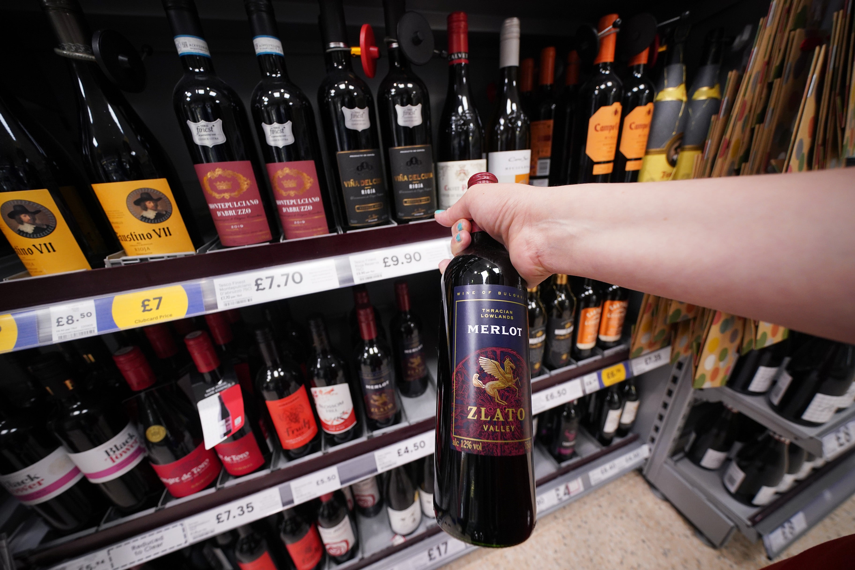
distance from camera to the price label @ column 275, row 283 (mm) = 308
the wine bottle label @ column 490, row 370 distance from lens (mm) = 244
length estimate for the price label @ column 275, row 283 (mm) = 106
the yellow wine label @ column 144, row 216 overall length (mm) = 99
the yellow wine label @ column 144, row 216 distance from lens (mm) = 291
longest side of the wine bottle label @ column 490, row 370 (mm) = 118
